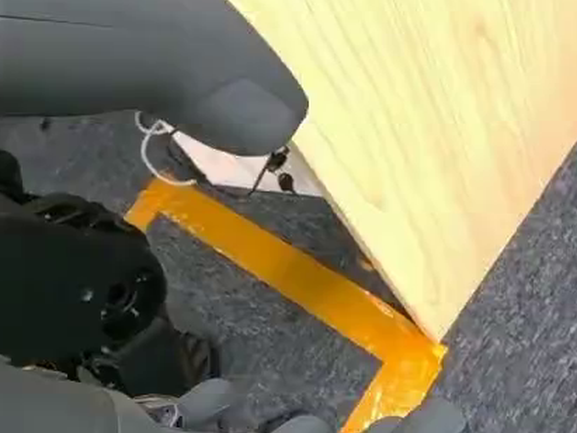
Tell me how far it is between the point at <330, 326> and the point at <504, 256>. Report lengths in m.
0.220 m

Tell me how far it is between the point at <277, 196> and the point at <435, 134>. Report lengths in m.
0.420 m

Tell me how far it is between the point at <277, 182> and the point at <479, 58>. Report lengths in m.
0.431 m

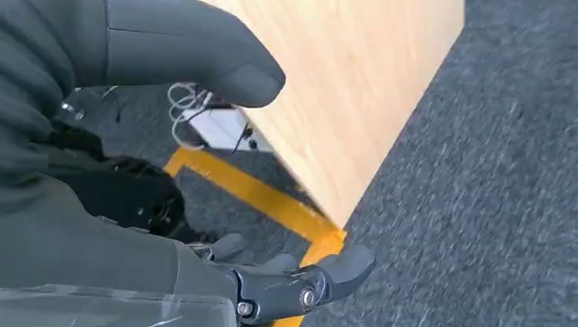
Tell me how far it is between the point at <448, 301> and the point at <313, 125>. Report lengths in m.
0.361 m

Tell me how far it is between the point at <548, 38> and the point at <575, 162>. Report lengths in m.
0.302 m

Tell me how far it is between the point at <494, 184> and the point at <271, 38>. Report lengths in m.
0.488 m

